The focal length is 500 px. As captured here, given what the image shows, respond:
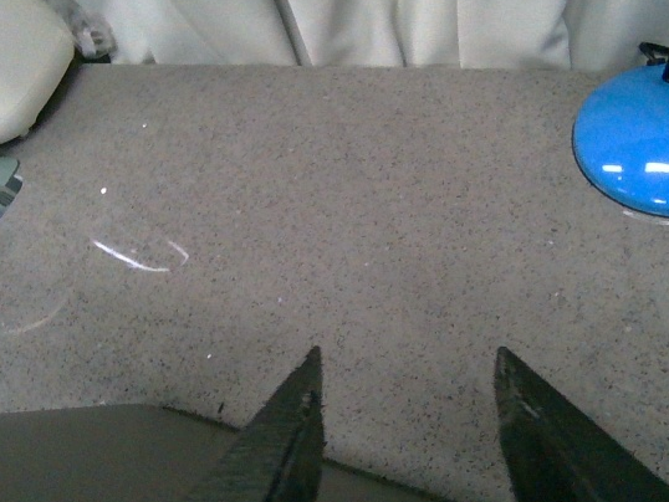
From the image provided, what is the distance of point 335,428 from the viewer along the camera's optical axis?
33.4 centimetres

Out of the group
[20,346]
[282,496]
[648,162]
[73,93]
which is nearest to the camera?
[282,496]

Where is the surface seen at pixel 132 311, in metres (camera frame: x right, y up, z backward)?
(-0.176, -0.053, -0.439)

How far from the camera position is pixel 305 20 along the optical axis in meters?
0.47

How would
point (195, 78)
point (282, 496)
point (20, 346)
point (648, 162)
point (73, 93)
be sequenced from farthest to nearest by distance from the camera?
1. point (73, 93)
2. point (195, 78)
3. point (20, 346)
4. point (648, 162)
5. point (282, 496)

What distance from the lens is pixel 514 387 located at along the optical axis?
0.09m

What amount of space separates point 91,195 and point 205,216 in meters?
0.15

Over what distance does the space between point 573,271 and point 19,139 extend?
2.119ft

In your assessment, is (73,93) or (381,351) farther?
(73,93)

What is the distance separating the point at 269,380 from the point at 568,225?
246 mm

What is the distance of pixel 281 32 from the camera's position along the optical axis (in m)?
0.51

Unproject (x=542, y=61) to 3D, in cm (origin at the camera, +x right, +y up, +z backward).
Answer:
(17.9, 16.3, -41.4)

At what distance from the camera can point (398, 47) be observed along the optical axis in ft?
1.58

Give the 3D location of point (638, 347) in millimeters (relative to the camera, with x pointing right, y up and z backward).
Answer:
(190, -60, -299)

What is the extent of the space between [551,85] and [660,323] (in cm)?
22.1

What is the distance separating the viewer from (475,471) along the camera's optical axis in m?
0.29

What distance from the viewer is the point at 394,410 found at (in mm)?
327

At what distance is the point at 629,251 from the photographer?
0.33 metres

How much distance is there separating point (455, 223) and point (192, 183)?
0.864 ft

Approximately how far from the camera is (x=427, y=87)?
459 millimetres

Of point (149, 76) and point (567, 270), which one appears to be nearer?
point (567, 270)

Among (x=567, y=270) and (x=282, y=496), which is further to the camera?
(x=567, y=270)

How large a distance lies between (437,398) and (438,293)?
0.07 meters
